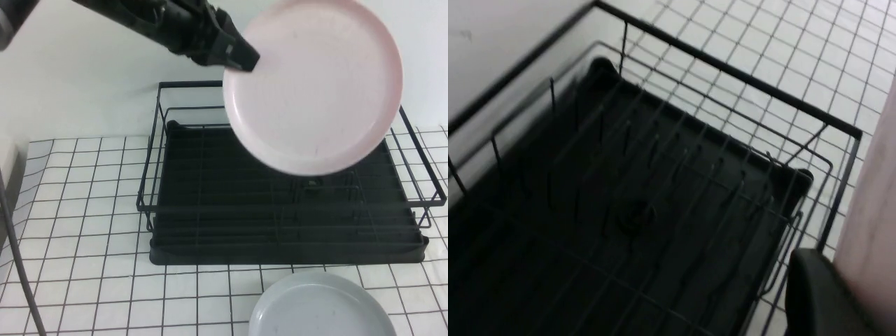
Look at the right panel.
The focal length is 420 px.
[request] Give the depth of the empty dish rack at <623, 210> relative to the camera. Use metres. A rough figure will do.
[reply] Maybe 0.43 m.
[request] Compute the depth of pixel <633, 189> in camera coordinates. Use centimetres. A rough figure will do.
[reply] Maybe 45 cm.
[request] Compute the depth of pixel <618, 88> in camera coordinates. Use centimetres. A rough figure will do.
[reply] I'd say 50 cm.
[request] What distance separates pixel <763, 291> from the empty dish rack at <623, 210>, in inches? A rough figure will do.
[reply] Somewhere around 6 in.
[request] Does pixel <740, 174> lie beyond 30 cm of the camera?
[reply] yes
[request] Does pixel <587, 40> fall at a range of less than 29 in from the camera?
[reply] yes
